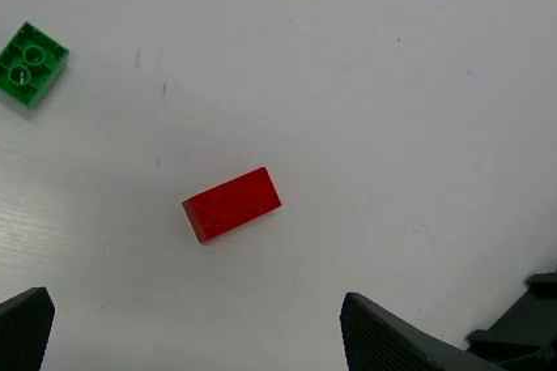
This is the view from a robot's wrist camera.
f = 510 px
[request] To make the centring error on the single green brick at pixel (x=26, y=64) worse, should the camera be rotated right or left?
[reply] right
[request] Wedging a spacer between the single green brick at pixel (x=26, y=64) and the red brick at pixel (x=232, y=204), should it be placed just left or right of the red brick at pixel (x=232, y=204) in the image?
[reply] left
